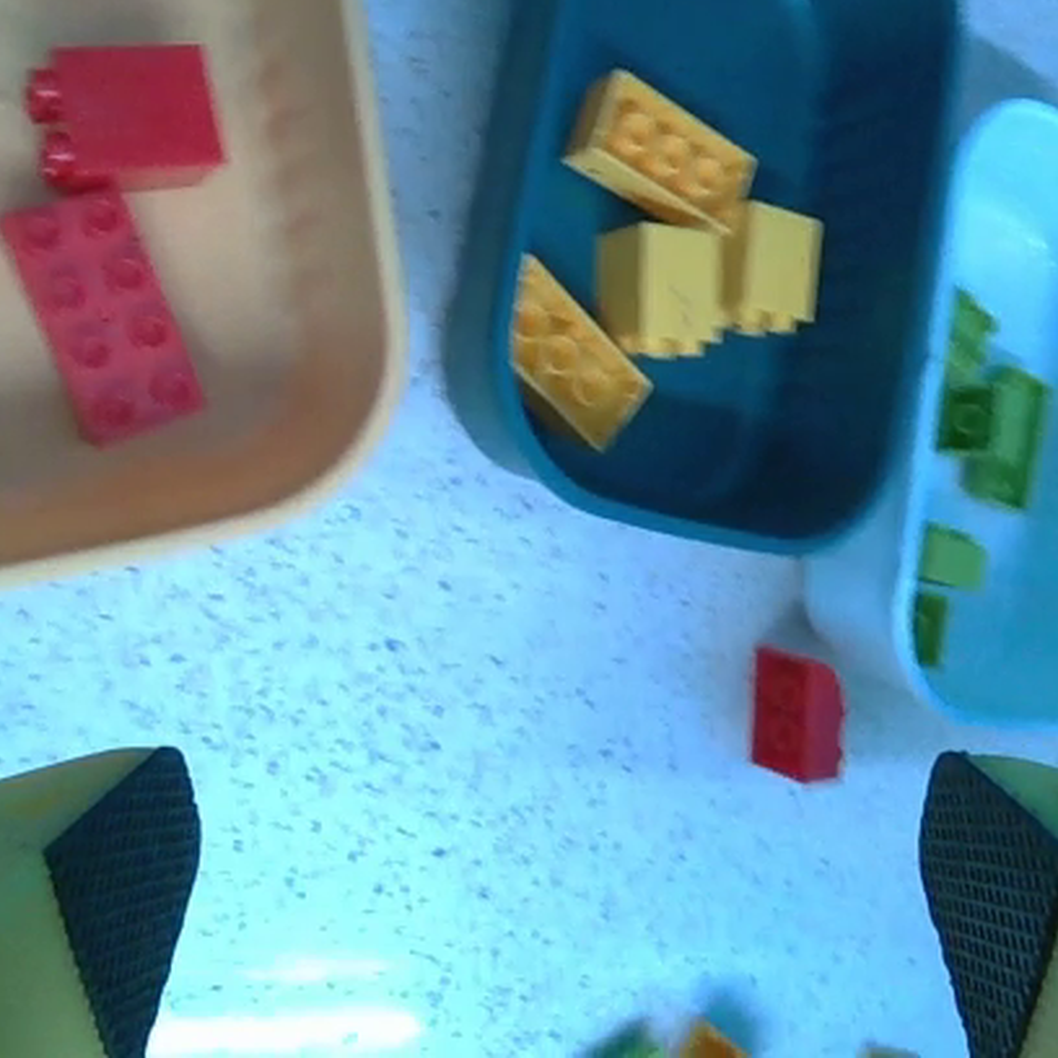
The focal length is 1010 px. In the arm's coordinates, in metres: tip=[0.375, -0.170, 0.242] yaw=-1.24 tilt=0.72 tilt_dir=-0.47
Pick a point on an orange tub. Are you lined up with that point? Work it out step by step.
Orange tub: at (55, 517)
Where the gripper would land if it went straight down: (141, 557)
Offset right in the image ≈ -0.025 m
Offset up in the image ≈ 0.014 m
Image right, in the arm's axes = (cos(yaw), sin(yaw)) = (cos(-1.24), sin(-1.24)) = (0.325, -0.946)
Image up, in the arm's axes = (-sin(yaw), cos(yaw)) = (0.946, 0.325)
Move = offset right × image right + offset up × image up = -0.025 × (0.325, -0.946) + 0.014 × (0.946, 0.325) = (0.005, 0.028) m
Target = tip + move = (0.375, -0.170) + (0.005, 0.028) = (0.380, -0.142) m
Length of the move = √(0.005² + 0.028²) = 0.028 m
Lined up (within 0.02 m)? 0.028 ≥ 0.02, so no
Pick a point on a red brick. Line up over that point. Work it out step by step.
Red brick: at (797, 711)
Where the gripper would land if it went straight down: (141, 557)
Offset right in the image ≈ 0.235 m
Offset up in the image ≈ -0.071 m
Image right, in the arm's axes = (cos(yaw), sin(yaw)) = (cos(-1.24), sin(-1.24)) = (0.325, -0.946)
Image up, in the arm's axes = (-sin(yaw), cos(yaw)) = (0.946, 0.325)
Move = offset right × image right + offset up × image up = 0.235 × (0.325, -0.946) + (-0.071) × (0.946, 0.325) = (0.009, -0.245) m
Target = tip + move = (0.375, -0.170) + (0.009, -0.245) = (0.384, -0.415) m
Length of the move = √(0.009² + (-0.245)²) = 0.245 m
Lined up before the move (within 0.02 m)? 0.245 ≥ 0.02, so no
